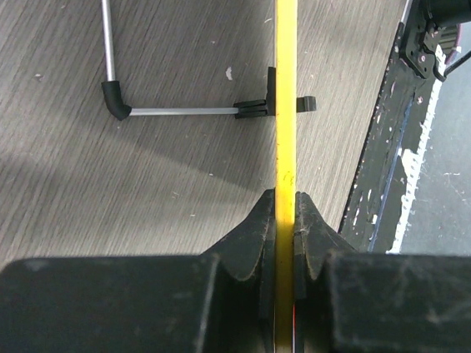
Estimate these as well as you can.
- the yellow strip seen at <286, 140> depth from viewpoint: 103 millimeters.
